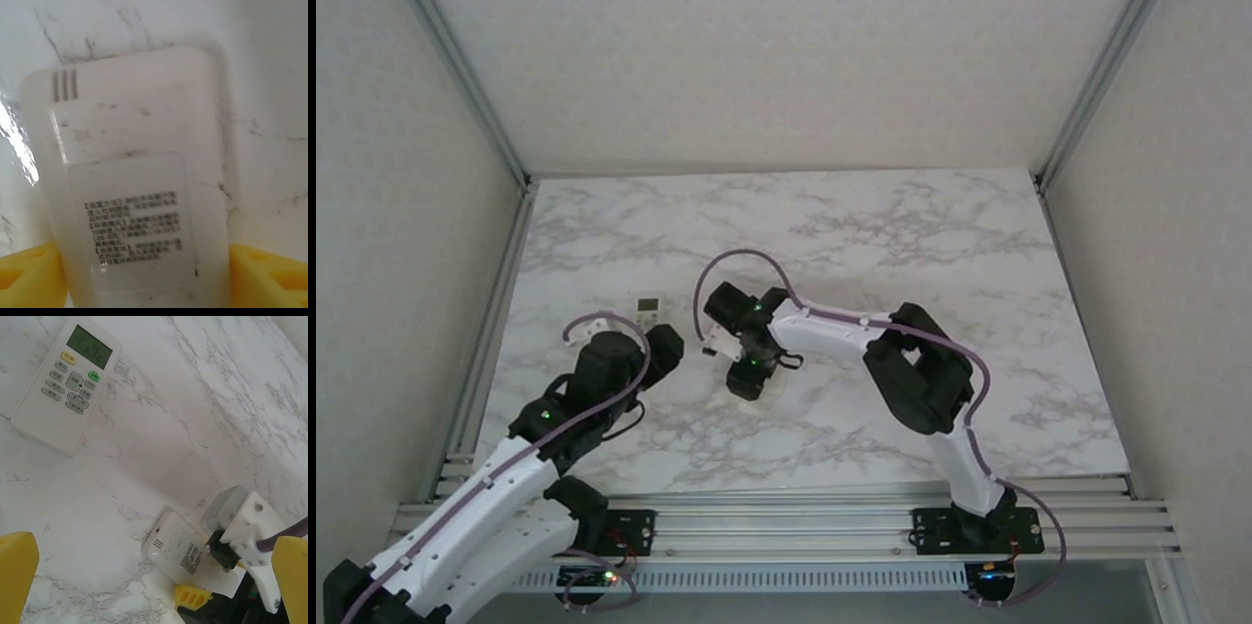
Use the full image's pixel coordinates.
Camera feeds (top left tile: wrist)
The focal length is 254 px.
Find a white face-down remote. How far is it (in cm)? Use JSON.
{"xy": [133, 167], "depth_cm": 6.8}
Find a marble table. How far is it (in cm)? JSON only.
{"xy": [287, 96], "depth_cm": 8.0}
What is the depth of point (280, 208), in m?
0.090
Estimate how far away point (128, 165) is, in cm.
6.8
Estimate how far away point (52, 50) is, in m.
0.076
